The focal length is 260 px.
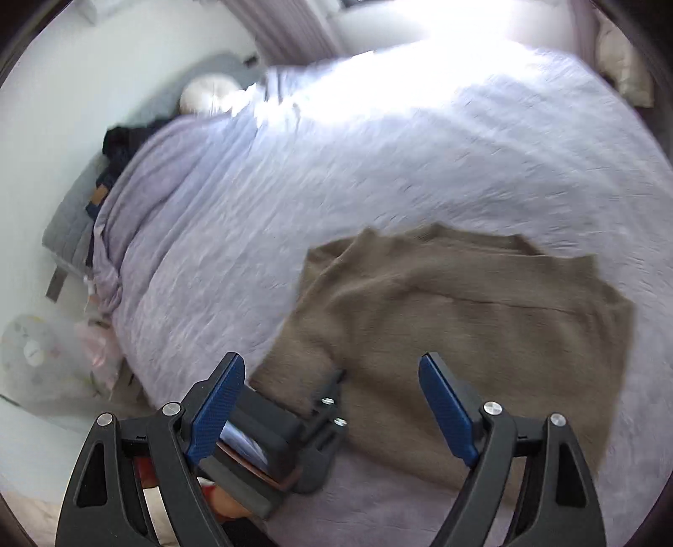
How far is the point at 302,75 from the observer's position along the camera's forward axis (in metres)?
1.09

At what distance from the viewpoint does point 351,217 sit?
421 mm

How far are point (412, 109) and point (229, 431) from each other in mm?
697

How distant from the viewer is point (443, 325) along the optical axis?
25.3 cm

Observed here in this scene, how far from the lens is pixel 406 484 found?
0.19 metres

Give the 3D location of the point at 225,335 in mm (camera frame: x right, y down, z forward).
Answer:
(-184, 83, 424)

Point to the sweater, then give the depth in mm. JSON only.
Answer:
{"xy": [483, 320], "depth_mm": 233}

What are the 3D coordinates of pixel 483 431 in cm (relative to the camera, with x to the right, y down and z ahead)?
(4.9, 4.6, 6.2)

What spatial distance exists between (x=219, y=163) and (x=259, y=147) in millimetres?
180

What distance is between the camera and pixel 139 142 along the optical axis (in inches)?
30.33

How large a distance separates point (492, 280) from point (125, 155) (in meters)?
1.33

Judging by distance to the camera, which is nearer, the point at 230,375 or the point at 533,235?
the point at 230,375

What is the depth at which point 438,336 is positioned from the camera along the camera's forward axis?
0.25 metres

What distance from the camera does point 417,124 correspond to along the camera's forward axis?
17.99 inches

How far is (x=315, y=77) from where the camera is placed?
104.5cm

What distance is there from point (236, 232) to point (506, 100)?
2.398 ft

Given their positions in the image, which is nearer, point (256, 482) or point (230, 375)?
point (230, 375)

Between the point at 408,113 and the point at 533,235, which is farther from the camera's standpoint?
the point at 408,113
